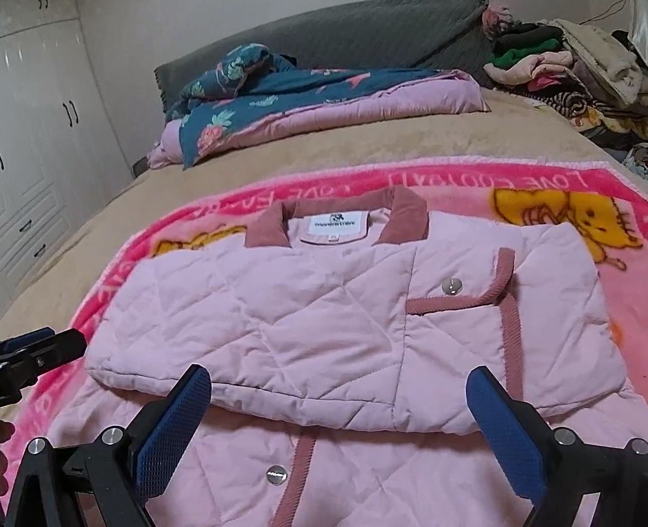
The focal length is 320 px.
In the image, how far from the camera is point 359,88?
1.058 meters

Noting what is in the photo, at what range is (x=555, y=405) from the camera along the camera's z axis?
142 mm

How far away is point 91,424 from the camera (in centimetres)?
21.8

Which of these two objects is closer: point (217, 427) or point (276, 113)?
point (217, 427)

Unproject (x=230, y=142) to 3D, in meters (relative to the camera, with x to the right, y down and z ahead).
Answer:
(-0.364, -0.467, 1.117)

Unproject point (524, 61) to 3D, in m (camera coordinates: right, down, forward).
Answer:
(0.894, -0.949, 1.003)

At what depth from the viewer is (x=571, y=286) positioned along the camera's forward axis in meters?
0.193

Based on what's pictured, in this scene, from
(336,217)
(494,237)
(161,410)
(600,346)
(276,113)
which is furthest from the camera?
(276,113)

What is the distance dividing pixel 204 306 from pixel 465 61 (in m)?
1.886

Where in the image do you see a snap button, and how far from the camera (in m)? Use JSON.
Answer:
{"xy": [276, 473], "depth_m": 0.170}

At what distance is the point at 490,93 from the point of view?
1.179 metres

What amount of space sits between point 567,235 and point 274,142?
1.027 meters

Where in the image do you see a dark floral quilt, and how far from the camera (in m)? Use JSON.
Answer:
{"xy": [259, 94], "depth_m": 1.219}

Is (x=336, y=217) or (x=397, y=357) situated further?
(x=336, y=217)

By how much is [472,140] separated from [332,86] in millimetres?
663

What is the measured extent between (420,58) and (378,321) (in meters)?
1.798

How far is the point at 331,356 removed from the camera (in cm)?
19.4

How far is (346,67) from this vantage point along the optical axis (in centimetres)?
154.5

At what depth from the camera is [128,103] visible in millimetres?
1982
